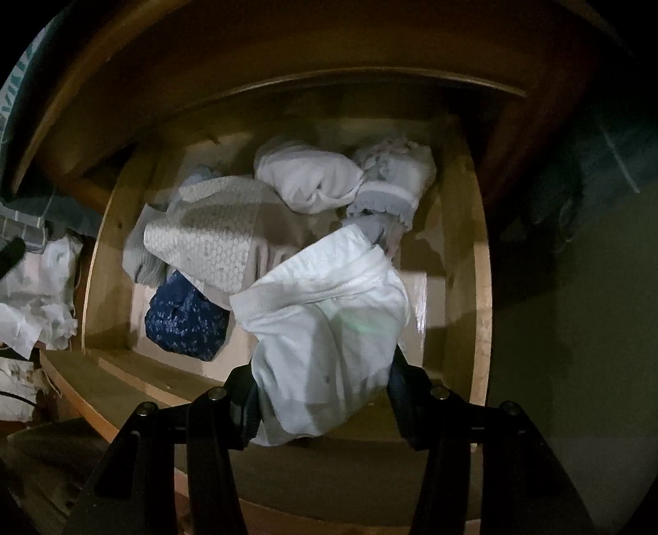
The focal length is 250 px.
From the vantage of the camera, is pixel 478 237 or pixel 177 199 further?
pixel 177 199

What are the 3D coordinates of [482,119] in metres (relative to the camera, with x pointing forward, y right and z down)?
(0.124, 0.105, -0.109)

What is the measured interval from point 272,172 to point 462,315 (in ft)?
0.57

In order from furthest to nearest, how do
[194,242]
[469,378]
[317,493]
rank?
[194,242]
[469,378]
[317,493]

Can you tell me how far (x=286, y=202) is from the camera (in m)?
0.18

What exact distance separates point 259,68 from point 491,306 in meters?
0.17

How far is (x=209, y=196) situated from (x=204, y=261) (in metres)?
0.05

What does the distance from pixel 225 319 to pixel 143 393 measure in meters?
0.10

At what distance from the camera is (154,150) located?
0.26 m

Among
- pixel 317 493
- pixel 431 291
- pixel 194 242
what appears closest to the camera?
pixel 317 493

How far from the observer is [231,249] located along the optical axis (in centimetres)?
16.1

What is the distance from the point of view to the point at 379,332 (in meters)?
0.10

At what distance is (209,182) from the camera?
191 millimetres

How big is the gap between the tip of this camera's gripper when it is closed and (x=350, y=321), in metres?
0.03

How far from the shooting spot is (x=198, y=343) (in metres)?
0.20

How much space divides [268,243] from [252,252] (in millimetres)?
14

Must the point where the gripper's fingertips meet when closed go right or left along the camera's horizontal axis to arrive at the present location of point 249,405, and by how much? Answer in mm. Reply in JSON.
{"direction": "left", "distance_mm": 28}

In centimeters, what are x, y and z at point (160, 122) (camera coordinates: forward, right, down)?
(11.2, -10.6, -9.9)

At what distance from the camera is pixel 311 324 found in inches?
3.75

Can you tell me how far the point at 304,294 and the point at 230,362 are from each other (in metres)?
0.15

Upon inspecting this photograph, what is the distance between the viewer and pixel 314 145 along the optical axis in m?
0.24

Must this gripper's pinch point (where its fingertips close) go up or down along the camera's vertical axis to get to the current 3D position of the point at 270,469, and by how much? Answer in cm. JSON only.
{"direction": "down", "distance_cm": 5.3}

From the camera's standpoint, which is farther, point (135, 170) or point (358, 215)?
point (135, 170)

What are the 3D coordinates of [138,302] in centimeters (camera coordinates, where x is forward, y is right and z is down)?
(24.8, -23.1, 2.8)

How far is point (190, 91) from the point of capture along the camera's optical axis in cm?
9.3

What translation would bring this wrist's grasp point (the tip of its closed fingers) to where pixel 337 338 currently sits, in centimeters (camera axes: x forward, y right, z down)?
(-3.0, 0.3, -1.3)

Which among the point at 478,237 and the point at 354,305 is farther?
the point at 478,237
